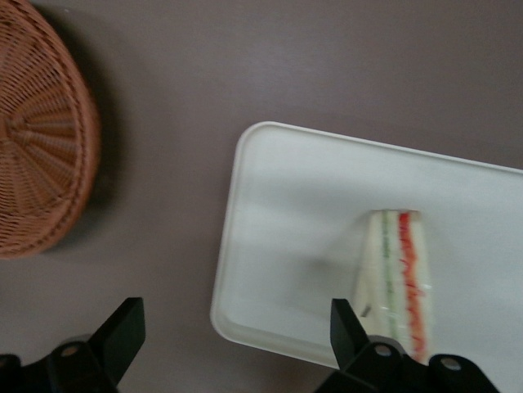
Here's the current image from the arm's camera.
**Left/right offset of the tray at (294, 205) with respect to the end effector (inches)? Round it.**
2 in right

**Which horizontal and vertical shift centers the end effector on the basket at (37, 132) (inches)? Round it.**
10 in left / 4 in up

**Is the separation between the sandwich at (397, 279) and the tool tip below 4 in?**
nope

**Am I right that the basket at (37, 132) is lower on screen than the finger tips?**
nope

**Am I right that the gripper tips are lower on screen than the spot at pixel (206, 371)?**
nope

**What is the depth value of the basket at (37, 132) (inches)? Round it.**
14 in

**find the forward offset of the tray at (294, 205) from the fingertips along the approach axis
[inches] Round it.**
7 in

